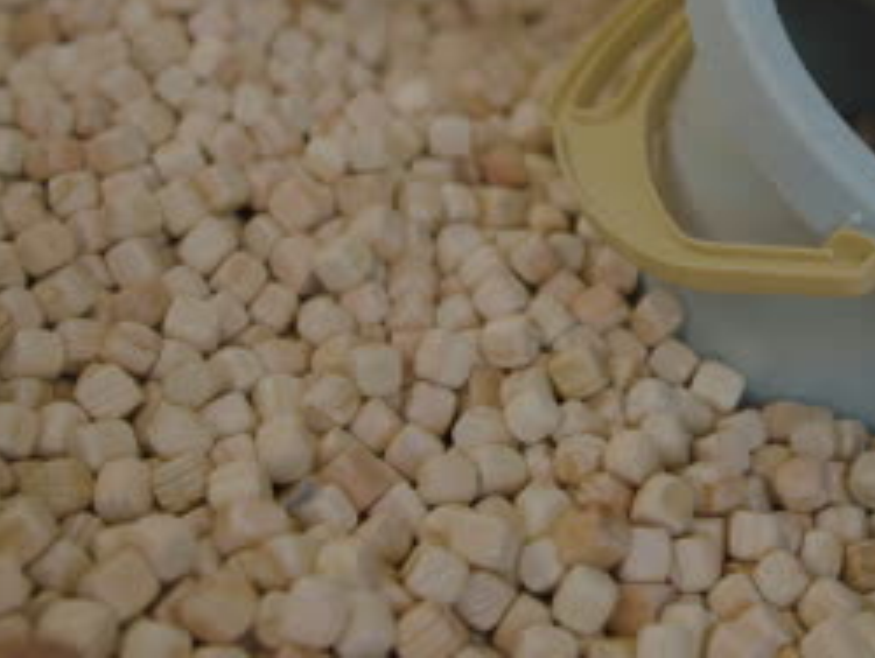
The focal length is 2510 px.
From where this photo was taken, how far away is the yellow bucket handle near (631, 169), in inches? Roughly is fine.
25 inches

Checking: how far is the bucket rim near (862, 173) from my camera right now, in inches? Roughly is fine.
23 inches

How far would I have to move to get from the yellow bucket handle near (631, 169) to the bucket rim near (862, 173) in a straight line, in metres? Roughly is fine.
0.08 metres

